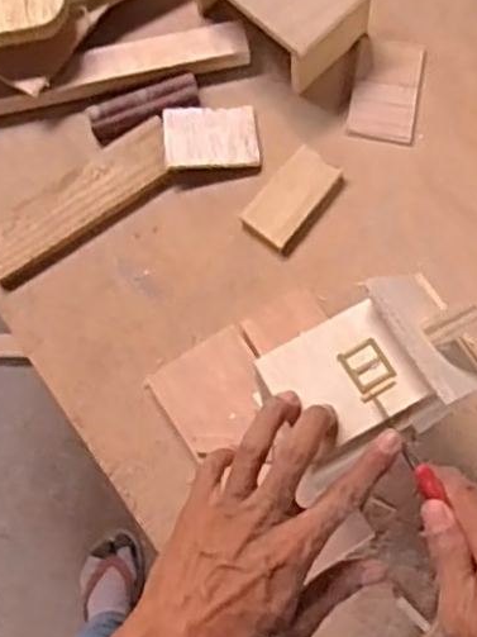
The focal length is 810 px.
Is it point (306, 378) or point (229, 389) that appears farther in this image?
point (229, 389)

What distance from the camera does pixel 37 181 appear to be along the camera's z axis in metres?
0.707

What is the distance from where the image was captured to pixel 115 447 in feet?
2.091

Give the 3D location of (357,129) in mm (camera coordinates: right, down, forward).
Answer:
(104, -164, 706)

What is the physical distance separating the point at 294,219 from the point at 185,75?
0.558ft

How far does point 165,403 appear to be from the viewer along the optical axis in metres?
0.628

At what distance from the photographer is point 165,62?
722 millimetres

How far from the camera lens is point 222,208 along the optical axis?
2.268 ft

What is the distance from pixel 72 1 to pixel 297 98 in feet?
0.699

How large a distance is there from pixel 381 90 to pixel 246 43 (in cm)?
12.8

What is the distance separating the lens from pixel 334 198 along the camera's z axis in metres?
0.683

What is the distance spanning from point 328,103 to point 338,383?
33.4 cm

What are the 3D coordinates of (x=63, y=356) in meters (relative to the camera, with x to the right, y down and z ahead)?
(-0.143, 0.032, 0.663)

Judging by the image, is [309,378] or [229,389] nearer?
[309,378]

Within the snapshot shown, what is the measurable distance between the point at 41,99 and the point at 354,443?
16.94 inches

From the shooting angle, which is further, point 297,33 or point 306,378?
point 297,33

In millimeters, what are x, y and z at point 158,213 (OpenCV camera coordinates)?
(-68, -90, 697)

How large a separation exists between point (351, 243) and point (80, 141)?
0.255m

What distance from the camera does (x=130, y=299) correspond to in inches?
26.66

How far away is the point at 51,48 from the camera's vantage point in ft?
2.363

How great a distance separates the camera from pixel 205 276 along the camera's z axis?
676 millimetres
